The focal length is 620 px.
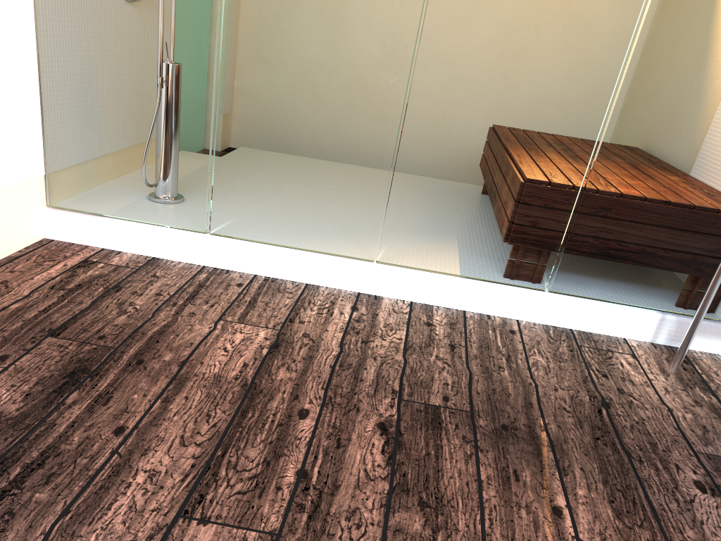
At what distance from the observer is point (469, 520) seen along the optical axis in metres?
1.41

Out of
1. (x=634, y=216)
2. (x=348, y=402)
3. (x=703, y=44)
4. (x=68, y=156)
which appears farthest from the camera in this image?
(x=68, y=156)

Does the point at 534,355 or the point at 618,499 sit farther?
the point at 534,355

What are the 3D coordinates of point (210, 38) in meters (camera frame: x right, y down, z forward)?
(-0.53, -0.90, 2.20)

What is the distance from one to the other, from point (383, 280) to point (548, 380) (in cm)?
75

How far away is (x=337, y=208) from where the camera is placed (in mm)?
2390

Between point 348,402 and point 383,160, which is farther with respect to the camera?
point 383,160

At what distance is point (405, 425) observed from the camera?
5.59ft

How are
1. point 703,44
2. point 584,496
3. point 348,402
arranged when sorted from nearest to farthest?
point 584,496, point 348,402, point 703,44

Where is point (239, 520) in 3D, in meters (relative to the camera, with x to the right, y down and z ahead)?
(-0.25, 0.47, 1.31)

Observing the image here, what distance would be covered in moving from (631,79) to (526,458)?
132cm

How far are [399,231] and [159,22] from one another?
44.7 inches

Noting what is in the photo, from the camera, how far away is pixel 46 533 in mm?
1207

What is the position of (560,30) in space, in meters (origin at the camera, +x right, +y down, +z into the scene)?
(0.66, -0.87, 2.06)

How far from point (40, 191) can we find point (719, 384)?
2651 millimetres

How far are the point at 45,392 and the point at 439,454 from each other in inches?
40.5

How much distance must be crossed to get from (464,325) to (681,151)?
0.96 meters

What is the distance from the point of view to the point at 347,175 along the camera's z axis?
7.65 ft

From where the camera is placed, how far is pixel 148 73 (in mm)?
2266

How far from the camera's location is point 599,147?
86.1 inches

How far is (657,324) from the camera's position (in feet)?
7.93

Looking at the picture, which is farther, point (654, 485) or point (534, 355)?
point (534, 355)

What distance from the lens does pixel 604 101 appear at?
2125mm
